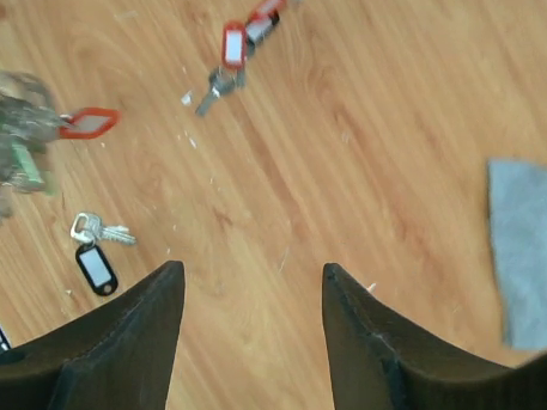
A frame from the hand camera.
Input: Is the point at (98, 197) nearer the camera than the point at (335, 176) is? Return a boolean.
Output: true
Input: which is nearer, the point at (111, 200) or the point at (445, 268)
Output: point at (111, 200)
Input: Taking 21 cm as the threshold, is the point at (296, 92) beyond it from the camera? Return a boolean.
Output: true
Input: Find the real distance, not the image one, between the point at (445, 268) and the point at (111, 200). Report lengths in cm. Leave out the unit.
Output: 33.8
